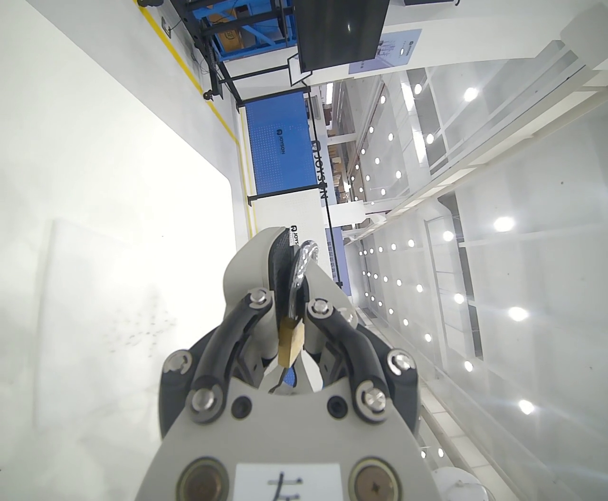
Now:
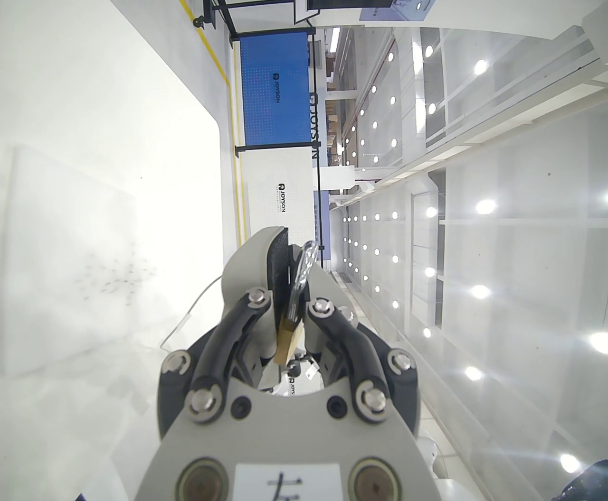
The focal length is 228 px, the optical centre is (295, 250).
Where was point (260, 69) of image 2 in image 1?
[265, 128]
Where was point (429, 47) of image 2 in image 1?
[418, 85]
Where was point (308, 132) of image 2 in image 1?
[314, 176]
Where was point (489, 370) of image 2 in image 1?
[543, 401]
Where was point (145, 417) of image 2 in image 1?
hidden
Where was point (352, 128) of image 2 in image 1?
[356, 166]
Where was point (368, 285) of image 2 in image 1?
[395, 319]
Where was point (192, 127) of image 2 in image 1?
[205, 188]
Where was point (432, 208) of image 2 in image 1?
[448, 232]
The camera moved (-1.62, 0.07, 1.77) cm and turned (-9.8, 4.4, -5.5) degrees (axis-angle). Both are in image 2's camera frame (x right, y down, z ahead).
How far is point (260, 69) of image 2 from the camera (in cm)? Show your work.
In image 1: (265, 128)
Lens distortion: too large to triangulate
Depth by eye ≈ 282.4 cm
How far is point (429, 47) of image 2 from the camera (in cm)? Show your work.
In image 1: (418, 85)
Lens distortion: too large to triangulate
Depth by eye ≈ 408.6 cm
